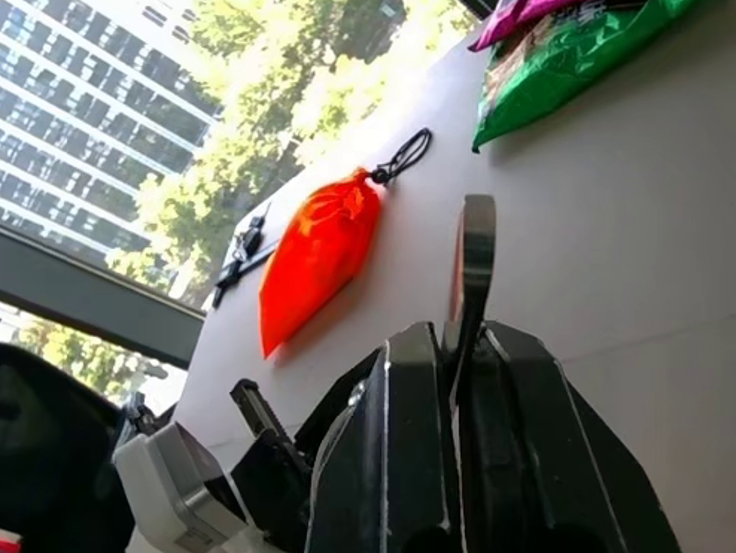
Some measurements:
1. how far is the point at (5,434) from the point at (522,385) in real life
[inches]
50.8 inches
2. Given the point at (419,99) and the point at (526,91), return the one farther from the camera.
the point at (419,99)
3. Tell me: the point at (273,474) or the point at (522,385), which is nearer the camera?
the point at (522,385)
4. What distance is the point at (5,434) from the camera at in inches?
43.9 inches
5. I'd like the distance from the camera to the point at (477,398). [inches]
2.8 inches
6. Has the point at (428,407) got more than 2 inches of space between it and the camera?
yes
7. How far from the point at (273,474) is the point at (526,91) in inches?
12.6 inches
